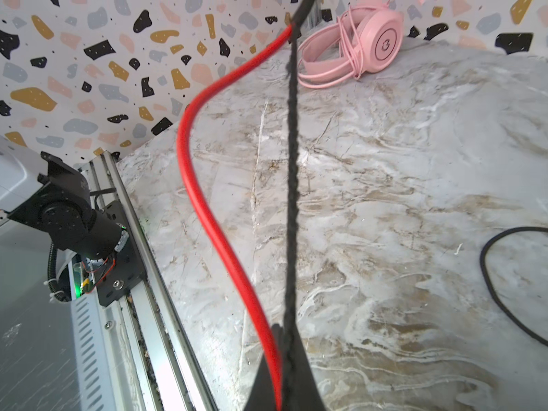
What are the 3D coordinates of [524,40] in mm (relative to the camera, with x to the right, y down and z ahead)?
(474, -292, 414)

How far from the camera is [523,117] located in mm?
332

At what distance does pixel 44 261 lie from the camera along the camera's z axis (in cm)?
44.0

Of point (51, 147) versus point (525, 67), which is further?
point (51, 147)

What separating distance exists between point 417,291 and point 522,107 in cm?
33.9

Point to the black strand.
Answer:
(292, 178)

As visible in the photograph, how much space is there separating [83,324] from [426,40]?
857 mm

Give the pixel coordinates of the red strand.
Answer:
(201, 199)

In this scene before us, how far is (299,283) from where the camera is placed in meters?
0.29

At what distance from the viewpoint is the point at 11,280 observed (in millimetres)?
436

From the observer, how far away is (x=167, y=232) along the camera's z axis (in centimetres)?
40.1

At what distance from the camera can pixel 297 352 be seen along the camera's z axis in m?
0.08

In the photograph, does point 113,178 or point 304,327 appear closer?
point 304,327

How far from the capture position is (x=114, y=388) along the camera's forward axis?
0.28 m

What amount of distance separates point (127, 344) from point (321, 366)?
0.25 m

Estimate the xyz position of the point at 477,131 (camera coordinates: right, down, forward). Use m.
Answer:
(0.314, -0.107, 0.341)

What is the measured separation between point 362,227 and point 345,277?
0.07 meters

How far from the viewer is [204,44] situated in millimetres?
618

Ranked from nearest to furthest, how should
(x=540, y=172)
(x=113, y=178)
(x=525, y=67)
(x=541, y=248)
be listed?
(x=541, y=248) < (x=540, y=172) < (x=525, y=67) < (x=113, y=178)
